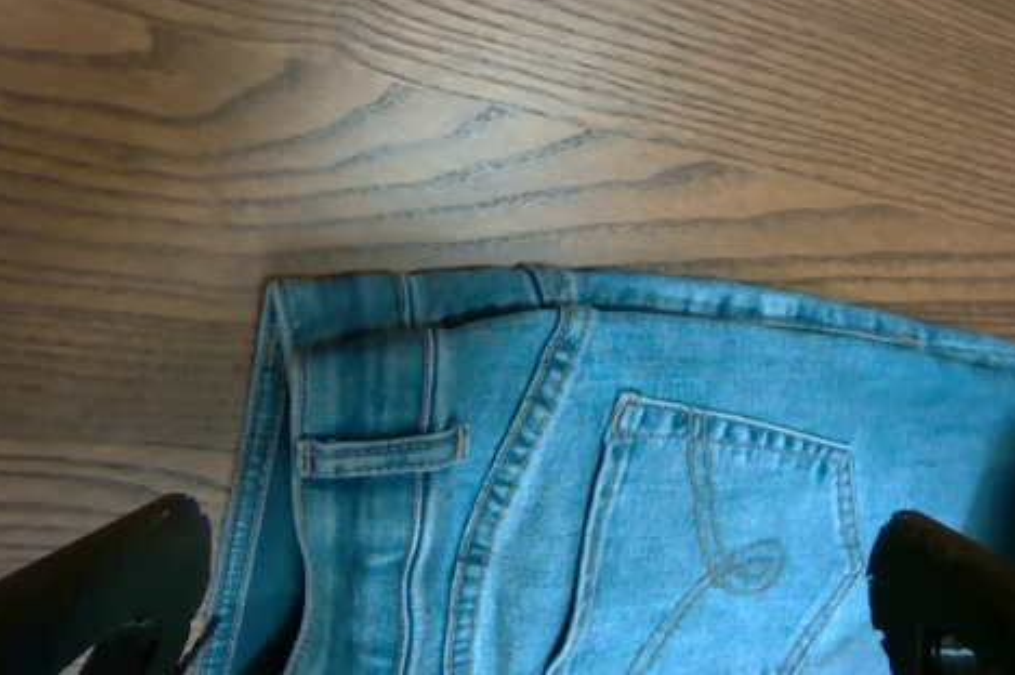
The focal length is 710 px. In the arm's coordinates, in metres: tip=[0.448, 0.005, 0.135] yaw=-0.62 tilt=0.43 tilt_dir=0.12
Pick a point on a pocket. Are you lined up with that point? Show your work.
Pocket: at (723, 559)
Spot straight below the gripper: (415, 339)
Error right in the image ≈ 0.118 m
Error up in the image ≈ -0.099 m
Image right, in the arm's axes = (cos(yaw), sin(yaw)) = (cos(-0.62), sin(-0.62)) = (0.814, -0.581)
Image up, in the arm's axes = (-sin(yaw), cos(yaw)) = (0.581, 0.814)
Move = error right × image right + error up × image up = 0.118 × (0.814, -0.581) + (-0.099) × (0.581, 0.814) = (0.039, -0.149) m
New position = tip + move = (0.448, 0.005) + (0.039, -0.149) = (0.487, -0.144) m
Distance to move = √(0.039² + (-0.149)²) = 0.154 m
Lined up (within 0.02 m)? 0.154 ≥ 0.02, so no
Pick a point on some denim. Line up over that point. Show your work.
Denim: at (578, 468)
Spot straight below the gripper: (415, 339)
Error right in the image ≈ 0.053 m
Error up in the image ≈ -0.048 m
Image right, in the arm's axes = (cos(yaw), sin(yaw)) = (cos(-0.62), sin(-0.62)) = (0.814, -0.581)
Image up, in the arm's axes = (-sin(yaw), cos(yaw)) = (0.581, 0.814)
Move = error right × image right + error up × image up = 0.053 × (0.814, -0.581) + (-0.048) × (0.581, 0.814) = (0.015, -0.070) m
New position = tip + move = (0.448, 0.005) + (0.015, -0.070) = (0.463, -0.065) m
Distance to move = √(0.015² + (-0.070)²) = 0.072 m
Lined up before moving (within 0.02 m)? 0.072 ≥ 0.02, so no
